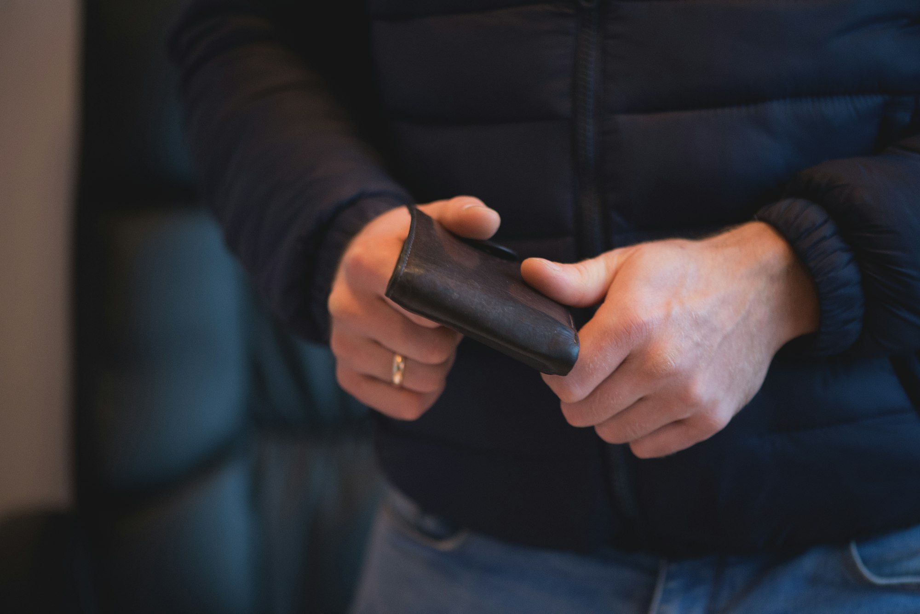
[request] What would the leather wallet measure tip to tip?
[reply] 4.0 in
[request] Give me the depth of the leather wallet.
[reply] 13.4 in
